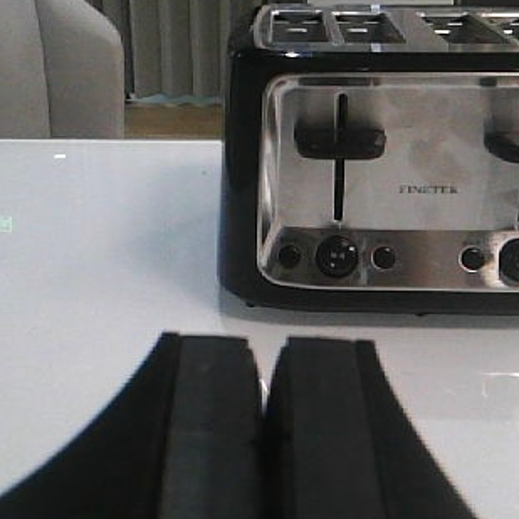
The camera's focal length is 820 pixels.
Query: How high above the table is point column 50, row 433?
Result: 0.0 inches
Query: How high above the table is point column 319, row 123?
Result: 5.3 inches
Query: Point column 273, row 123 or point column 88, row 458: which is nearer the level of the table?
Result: point column 273, row 123
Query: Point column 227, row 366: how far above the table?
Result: 8.0 inches
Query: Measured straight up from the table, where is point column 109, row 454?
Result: 8.2 inches
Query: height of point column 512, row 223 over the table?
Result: 2.7 inches
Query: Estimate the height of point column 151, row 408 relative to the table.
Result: 8.1 inches
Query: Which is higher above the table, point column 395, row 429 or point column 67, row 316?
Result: point column 395, row 429
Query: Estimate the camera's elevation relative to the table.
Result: 10.3 inches
